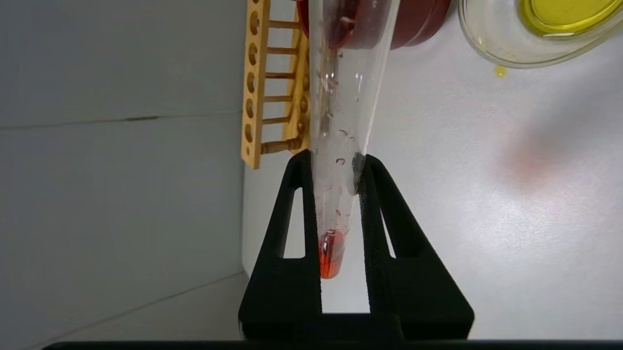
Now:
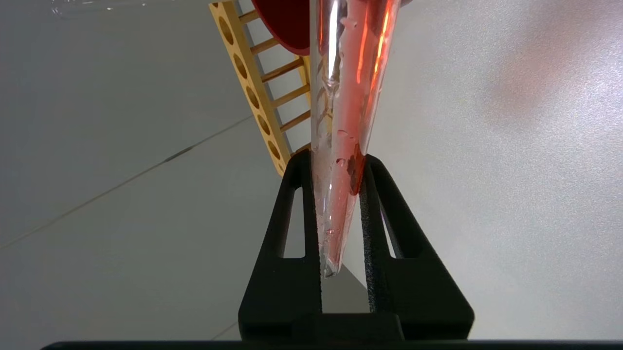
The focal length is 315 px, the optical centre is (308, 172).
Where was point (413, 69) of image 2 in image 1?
[380, 103]
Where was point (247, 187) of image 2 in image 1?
[191, 175]
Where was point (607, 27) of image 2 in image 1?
[496, 100]
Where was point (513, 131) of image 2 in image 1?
[435, 158]
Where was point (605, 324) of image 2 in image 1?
hidden
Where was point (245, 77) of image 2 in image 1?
[253, 63]
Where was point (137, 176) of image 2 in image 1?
[92, 122]
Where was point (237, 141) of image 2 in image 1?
[200, 129]
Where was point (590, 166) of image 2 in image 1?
[474, 187]
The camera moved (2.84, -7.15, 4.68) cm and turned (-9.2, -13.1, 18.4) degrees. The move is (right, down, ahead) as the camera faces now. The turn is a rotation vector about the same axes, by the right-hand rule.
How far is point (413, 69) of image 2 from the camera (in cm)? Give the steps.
Match in image 1: (380, 103)
Lens distortion: small
With the camera's turn undone = (380, 103) rotated by (9.2, 13.1, -18.4) degrees = (428, 6)
Shift in y = 6 - 69 = -63 px
Pixels from centre = 6 - 172 = -166 px
Depth = (focal length × move down - pixels from centre × move ahead) / shift = (315 × (-7.15) - (-166) × 4.68) / (-63) = (-2252.25 - (-776.88)) / (-63) = -1475.37 / (-63) = 23.4 cm
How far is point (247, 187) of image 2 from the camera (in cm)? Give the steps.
Match in image 1: (191, 175)
Lens distortion: small
With the camera's turn undone = (191, 175) rotated by (9.2, 13.1, -18.4) degrees = (265, 150)
Shift in y = 150 - 187 = -37 px
Pixels from centre = 150 - 172 = -22 px
Depth = (focal length × move down - pixels from centre × move ahead) / shift = (315 × (-7.15) - (-22) × 4.68) / (-37) = (-2252.25 - (-102.96)) / (-37) = -2149.29 / (-37) = 58.1 cm
